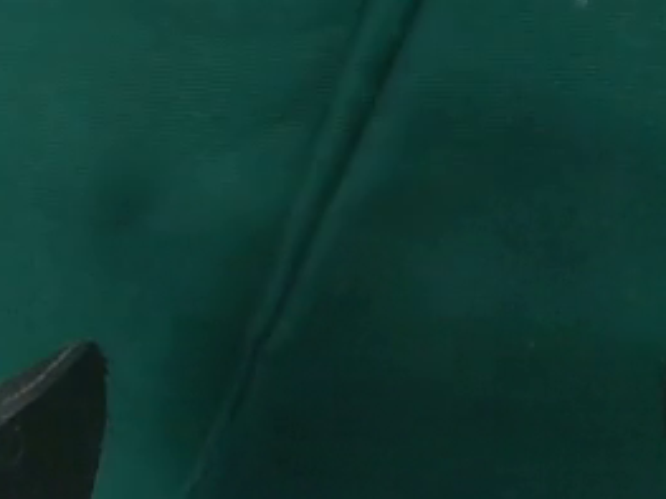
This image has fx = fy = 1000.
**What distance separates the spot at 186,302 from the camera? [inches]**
7.0 inches

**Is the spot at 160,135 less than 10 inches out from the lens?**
yes

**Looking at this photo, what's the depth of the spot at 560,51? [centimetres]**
15.2 centimetres

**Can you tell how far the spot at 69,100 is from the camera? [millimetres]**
177 millimetres

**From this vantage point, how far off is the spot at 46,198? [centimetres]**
18.2 centimetres

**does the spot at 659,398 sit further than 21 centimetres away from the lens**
no

